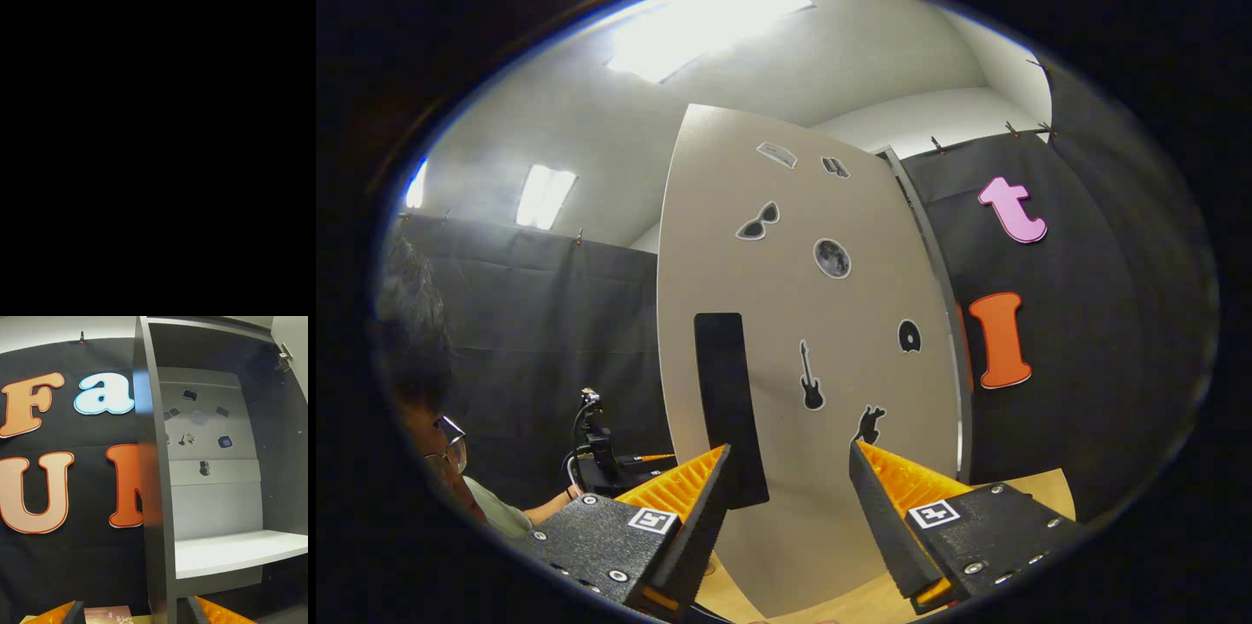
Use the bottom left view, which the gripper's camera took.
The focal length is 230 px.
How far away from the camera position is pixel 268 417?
1.929 feet

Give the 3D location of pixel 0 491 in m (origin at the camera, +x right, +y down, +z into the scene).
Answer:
(-0.528, 0.073, 0.661)

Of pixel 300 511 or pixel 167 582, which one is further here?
pixel 300 511

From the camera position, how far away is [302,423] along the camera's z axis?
17.78 inches

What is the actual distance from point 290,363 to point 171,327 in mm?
308

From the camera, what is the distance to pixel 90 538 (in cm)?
67.8

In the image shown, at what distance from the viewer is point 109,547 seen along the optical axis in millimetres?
681

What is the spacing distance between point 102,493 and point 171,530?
0.43 metres

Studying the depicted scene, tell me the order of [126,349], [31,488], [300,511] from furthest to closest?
[126,349]
[31,488]
[300,511]

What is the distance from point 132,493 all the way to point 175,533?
8.17 inches

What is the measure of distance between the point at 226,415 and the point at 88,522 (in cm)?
58.0

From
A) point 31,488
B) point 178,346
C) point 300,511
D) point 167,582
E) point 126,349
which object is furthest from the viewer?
point 126,349

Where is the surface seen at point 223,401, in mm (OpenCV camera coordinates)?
(225, -255, 686)

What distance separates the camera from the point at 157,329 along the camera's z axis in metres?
0.48

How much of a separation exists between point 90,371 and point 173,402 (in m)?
0.41

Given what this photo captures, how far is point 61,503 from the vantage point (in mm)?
684

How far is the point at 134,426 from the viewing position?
0.77 meters

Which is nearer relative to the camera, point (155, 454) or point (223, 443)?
point (155, 454)

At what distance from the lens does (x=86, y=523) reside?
26.95 inches

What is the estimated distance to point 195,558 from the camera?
37.1cm

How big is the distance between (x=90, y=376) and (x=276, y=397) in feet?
2.16

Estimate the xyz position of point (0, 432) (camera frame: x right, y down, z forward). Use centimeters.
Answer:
(-56.2, -18.1, 70.6)

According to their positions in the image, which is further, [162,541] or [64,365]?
[64,365]
